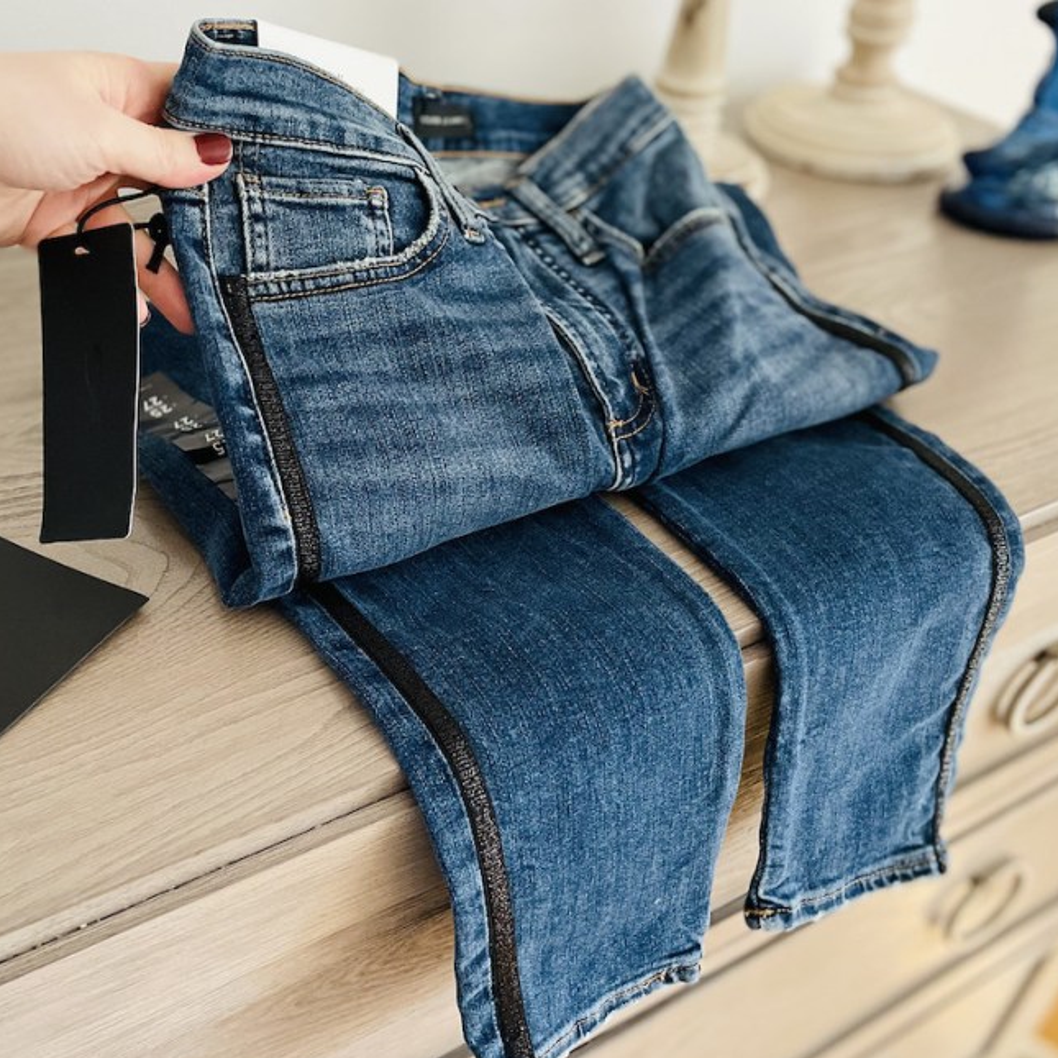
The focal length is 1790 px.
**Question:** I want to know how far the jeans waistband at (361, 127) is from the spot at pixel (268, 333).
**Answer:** Around 11 cm

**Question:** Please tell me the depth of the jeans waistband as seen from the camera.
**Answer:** Around 82 cm

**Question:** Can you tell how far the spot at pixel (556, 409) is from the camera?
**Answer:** Around 84 cm

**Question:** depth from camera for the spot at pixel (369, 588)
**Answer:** Around 82 cm

